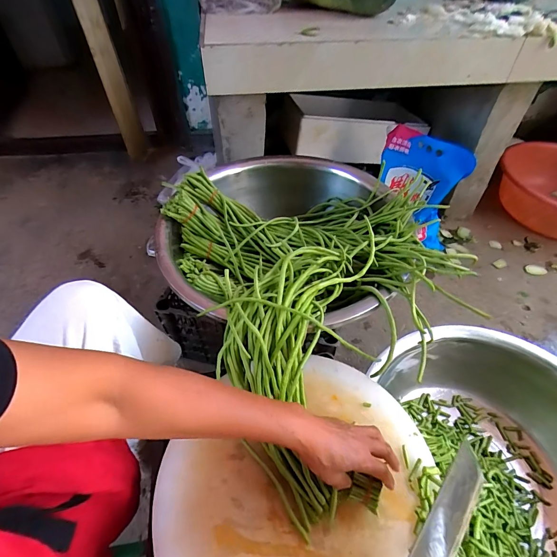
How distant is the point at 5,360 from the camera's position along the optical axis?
23.6cm

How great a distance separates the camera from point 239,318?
1.723ft

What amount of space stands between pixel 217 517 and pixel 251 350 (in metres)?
0.23

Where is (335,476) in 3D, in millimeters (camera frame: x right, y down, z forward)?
(70, 244, 408)

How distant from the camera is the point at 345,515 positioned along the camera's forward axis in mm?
465

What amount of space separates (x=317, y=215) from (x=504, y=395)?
0.61 meters

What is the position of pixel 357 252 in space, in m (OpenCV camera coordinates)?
(0.153, -0.051, 0.645)

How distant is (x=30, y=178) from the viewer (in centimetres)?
146.7

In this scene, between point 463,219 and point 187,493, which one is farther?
point 463,219

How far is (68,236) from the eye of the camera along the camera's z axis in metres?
1.23

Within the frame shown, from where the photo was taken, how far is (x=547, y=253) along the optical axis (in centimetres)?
132.2

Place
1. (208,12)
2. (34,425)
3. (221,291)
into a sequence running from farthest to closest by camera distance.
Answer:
(208,12), (221,291), (34,425)

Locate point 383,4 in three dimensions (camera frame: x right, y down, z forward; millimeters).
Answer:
(311, -810, 979)

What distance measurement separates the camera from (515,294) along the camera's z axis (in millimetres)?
1175

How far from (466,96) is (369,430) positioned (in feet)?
4.41

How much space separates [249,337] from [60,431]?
278 mm

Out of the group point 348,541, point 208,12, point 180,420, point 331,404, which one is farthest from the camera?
point 208,12

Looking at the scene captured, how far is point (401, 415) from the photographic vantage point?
0.56 meters

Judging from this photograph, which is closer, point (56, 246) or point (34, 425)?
point (34, 425)

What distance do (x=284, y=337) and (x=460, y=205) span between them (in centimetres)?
125.1

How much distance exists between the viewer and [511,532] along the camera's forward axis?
0.66 metres

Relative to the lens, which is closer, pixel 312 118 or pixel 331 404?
pixel 331 404

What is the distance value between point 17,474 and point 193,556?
0.779 feet
